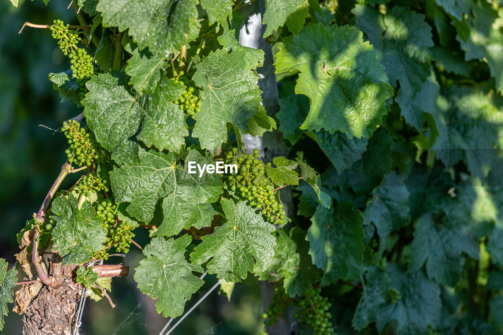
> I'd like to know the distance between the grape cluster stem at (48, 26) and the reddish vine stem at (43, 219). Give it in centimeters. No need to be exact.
21
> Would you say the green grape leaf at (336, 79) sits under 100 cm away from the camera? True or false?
True.
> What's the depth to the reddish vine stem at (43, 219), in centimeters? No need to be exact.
54
